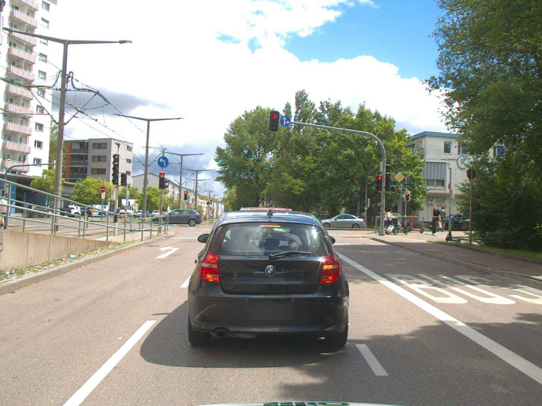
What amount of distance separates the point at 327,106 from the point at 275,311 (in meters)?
67.8

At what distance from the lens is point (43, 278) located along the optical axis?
1058 centimetres

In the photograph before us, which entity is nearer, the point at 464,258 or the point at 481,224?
the point at 464,258

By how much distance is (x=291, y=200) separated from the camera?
233ft

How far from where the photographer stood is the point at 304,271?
5.31m

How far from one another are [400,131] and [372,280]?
160 ft

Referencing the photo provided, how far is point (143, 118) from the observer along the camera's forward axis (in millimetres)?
52578

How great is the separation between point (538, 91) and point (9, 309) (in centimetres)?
1366

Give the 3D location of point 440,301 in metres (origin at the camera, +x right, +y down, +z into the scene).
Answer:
(2.75, 1.53, 8.83)

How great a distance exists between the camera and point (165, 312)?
7.65 meters

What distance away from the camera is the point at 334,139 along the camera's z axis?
5721 cm

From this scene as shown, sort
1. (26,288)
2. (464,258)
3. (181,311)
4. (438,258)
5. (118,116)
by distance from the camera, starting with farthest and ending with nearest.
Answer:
(118,116)
(438,258)
(464,258)
(26,288)
(181,311)

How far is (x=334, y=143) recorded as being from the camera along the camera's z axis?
66.0m

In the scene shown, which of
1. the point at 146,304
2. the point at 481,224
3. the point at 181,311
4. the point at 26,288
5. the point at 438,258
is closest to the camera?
the point at 181,311

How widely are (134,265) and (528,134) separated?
40.9 ft

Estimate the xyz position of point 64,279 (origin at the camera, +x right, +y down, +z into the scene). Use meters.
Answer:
(-4.06, 1.44, 10.81)

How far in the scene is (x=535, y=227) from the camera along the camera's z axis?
66.7 feet

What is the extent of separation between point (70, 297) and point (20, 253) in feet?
9.07

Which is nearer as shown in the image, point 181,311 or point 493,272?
point 181,311

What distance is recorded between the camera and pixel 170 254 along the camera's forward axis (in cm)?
1667

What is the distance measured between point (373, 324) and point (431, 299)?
97.1 inches

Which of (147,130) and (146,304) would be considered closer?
(146,304)

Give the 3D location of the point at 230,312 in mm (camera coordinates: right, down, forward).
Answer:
(-386, 1003, 5253)
